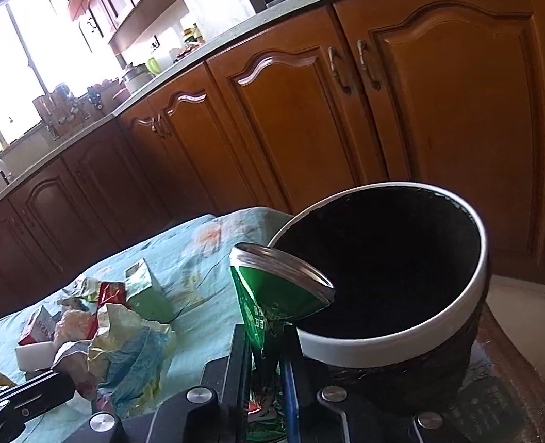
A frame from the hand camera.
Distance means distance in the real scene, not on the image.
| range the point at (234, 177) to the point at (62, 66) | 1.78 m |
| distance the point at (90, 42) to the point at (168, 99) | 1.33 m |
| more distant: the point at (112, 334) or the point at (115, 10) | the point at (115, 10) |
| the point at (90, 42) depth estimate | 1.70 m |
